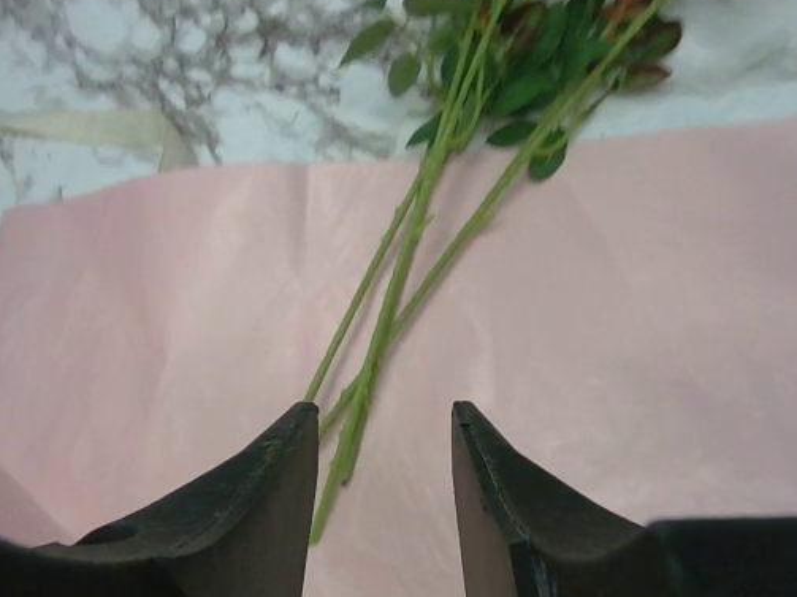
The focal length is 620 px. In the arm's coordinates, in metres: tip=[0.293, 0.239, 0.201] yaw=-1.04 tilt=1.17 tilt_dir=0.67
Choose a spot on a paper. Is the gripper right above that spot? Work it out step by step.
Paper: at (637, 322)
Going straight down, the gripper lands at: (505, 465)
Error right in the image ≈ 0.070 m
Error up in the image ≈ 0.067 m
Image right, in the arm's axes = (cos(yaw), sin(yaw)) = (cos(-1.04), sin(-1.04)) = (0.506, -0.862)
Image up, in the arm's axes = (-sin(yaw), cos(yaw)) = (0.862, 0.506)
Move = error right × image right + error up × image up = 0.070 × (0.506, -0.862) + 0.067 × (0.862, 0.506) = (0.093, -0.026) m
Goal = tip + move = (0.293, 0.239) + (0.093, -0.026) = (0.386, 0.213) m
Distance to move = √(0.093² + (-0.026)²) = 0.097 m
Lined up (within 0.02 m)? 0.097 ≥ 0.02, so no
